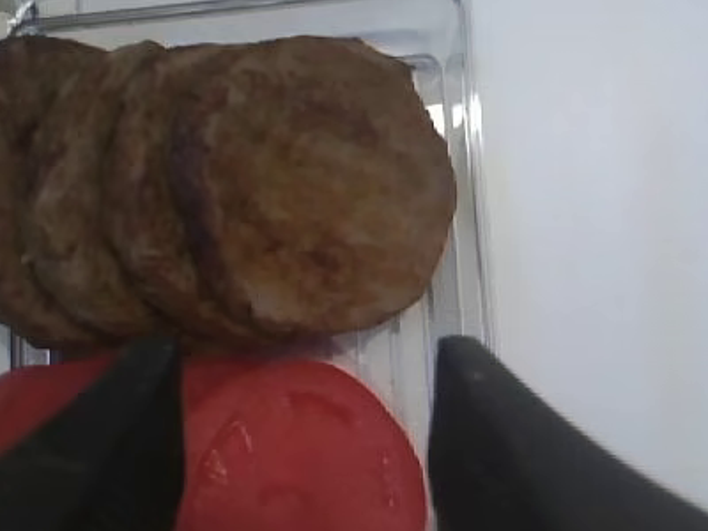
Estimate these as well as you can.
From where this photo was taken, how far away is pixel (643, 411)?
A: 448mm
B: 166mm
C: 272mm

C

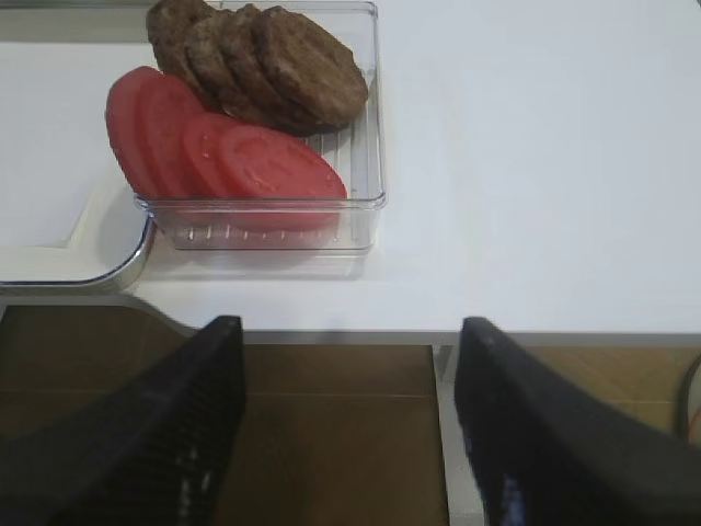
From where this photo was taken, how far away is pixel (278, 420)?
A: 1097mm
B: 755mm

A

